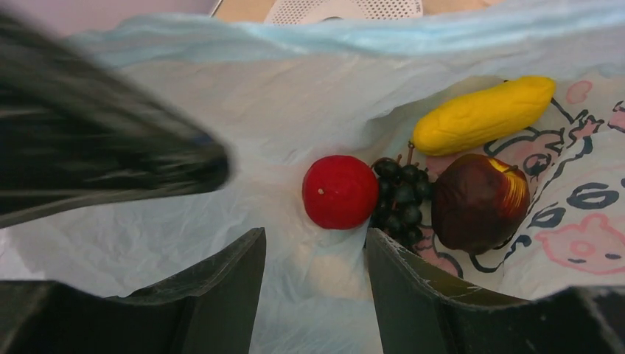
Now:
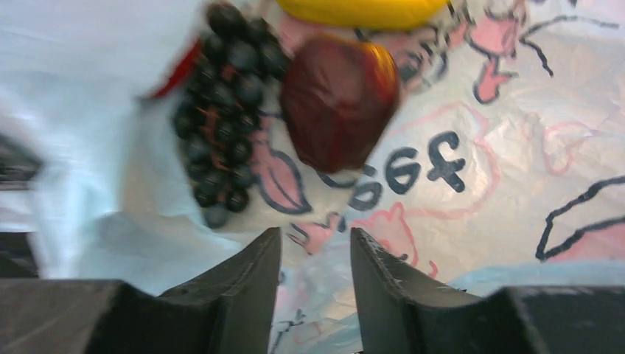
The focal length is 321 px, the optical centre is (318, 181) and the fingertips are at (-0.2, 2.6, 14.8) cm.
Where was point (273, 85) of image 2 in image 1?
[426, 205]
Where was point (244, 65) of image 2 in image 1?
[405, 199]
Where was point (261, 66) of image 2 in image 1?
[416, 196]
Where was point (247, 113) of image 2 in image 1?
[411, 229]
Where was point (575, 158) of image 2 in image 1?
out of view
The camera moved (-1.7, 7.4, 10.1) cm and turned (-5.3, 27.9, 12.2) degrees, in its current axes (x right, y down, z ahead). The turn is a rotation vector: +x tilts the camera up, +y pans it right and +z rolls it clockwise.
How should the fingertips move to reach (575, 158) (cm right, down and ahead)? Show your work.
Match in image 1: out of view, so can't triangulate
Estimated depth ≈ 24.0 cm
Right of the camera ≈ 19.5 cm
Down from the camera ≈ -1.8 cm
Offset = (right, down, depth) - fingertips = (19.5, -1.8, 24.0) - (-0.2, 2.6, 14.8) = (19.7, -4.4, 9.2) cm
Would the fingertips close on that exact spot? no
